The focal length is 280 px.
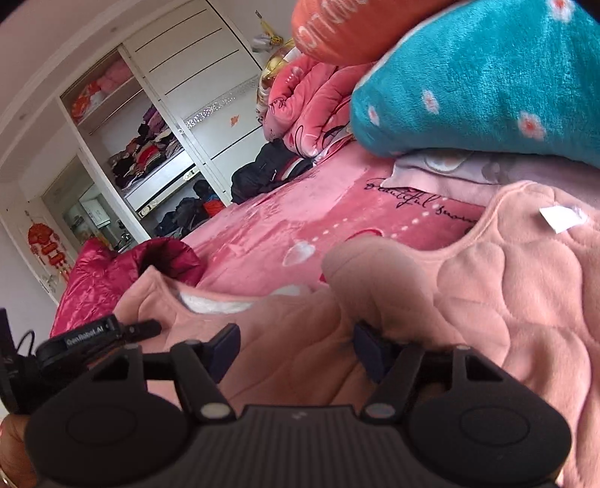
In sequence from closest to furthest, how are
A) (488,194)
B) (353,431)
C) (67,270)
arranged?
(353,431), (488,194), (67,270)

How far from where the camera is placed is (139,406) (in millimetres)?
50

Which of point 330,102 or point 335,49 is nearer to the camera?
point 335,49

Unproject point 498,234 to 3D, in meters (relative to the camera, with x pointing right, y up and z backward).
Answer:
(0.101, 0.014, -0.117)

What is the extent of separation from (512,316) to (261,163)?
95.9 cm

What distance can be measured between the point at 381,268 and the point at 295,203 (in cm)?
45.4

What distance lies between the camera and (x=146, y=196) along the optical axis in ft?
6.876

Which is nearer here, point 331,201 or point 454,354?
point 454,354

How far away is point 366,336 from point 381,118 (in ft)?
0.904

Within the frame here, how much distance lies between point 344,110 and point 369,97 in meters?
0.581

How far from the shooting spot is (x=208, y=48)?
175.2 cm

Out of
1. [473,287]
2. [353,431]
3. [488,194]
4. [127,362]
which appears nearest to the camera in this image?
[353,431]

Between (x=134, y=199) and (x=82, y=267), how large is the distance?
1.951 metres

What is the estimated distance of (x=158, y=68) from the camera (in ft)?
5.539

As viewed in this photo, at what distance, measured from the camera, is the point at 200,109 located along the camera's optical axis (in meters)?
1.934

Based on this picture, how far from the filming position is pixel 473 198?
24.4 cm

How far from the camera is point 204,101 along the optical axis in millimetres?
1918

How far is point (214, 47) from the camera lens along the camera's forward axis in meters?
1.759

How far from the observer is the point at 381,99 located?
10.44 inches

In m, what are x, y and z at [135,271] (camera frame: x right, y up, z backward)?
(-0.271, -0.016, -0.403)

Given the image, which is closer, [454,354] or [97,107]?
[454,354]

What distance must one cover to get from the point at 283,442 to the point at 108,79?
111.91 inches

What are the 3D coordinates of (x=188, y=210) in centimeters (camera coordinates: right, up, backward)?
(-101.1, 47.1, -236.1)
